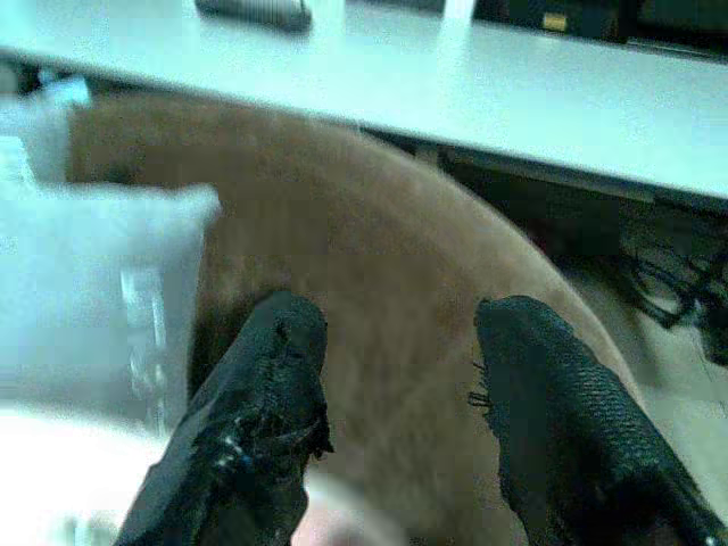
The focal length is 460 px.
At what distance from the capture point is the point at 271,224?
440mm

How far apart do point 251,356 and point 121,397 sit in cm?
27.3

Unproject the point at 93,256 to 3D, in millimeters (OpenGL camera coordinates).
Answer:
(-161, 8, -275)

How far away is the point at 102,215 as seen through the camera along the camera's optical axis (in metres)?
0.283

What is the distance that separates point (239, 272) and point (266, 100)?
0.235 m

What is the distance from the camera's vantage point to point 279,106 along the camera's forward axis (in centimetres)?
55.1

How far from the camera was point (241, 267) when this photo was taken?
450 millimetres

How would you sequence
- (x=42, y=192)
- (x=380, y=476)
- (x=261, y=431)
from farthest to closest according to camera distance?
(x=380, y=476) → (x=42, y=192) → (x=261, y=431)

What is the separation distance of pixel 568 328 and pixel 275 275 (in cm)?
37.7

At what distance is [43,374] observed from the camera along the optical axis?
26.1cm

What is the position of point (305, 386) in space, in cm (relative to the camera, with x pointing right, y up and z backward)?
(-0.9, -1.8, -7.2)

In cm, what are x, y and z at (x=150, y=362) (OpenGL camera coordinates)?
(-14.1, -6.2, -30.7)

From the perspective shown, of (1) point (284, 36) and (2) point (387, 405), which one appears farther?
(1) point (284, 36)

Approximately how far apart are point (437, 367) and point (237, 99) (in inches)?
15.62

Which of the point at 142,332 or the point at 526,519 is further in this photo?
the point at 142,332

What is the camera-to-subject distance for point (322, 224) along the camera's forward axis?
426 mm

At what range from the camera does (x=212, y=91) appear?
56.5cm

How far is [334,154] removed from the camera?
1.513 ft

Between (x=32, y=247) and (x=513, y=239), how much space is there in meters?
0.350

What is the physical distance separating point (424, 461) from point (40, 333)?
0.884ft

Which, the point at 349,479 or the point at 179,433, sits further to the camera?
the point at 349,479

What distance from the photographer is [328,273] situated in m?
0.418

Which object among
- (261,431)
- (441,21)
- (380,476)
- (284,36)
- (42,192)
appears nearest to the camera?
(261,431)
